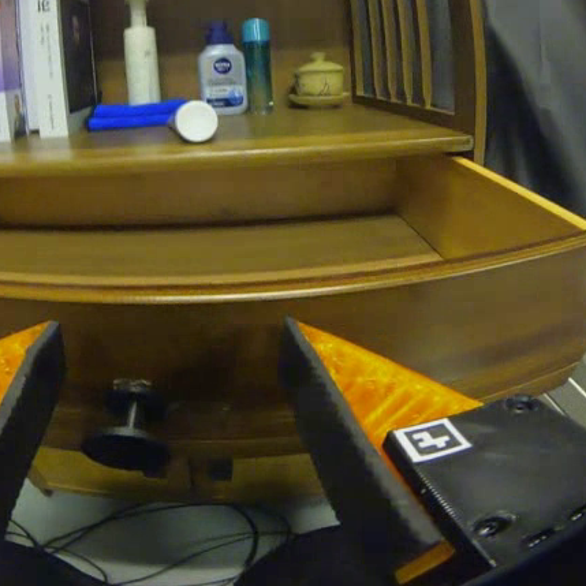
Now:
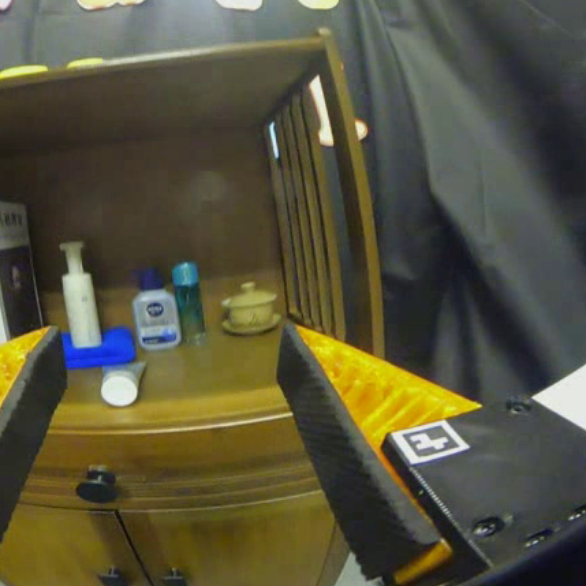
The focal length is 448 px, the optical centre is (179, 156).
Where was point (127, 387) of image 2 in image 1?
[205, 117]
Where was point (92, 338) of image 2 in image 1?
[152, 96]
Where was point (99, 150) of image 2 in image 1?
out of view
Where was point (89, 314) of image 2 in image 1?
[151, 71]
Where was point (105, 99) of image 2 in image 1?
out of view
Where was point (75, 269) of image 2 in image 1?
[139, 22]
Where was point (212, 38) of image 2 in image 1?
out of view
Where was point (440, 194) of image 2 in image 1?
[498, 30]
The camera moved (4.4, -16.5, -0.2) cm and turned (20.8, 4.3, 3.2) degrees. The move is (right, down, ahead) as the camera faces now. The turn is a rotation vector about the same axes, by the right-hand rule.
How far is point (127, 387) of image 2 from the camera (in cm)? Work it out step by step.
In image 1: (205, 117)
Lens distortion: too large to triangulate
Depth by eye ≈ 38.4 cm
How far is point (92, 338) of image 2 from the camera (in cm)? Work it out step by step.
In image 1: (152, 96)
Lens distortion: too large to triangulate
Depth by eye ≈ 57.0 cm
